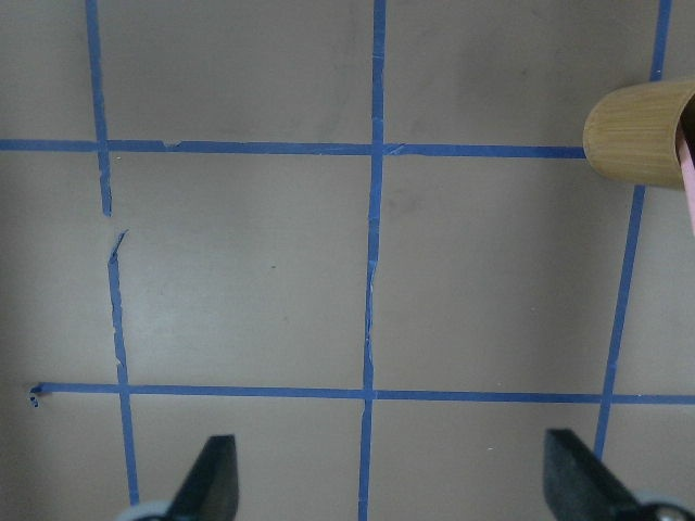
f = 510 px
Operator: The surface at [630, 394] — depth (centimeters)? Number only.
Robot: 49.9
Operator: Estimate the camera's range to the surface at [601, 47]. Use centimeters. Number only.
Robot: 42.3
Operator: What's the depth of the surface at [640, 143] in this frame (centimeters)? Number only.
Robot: 35.5
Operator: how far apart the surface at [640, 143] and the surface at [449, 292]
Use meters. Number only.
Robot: 0.199
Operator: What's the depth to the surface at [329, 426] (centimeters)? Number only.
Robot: 51.1
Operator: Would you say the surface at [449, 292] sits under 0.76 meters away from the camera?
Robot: yes
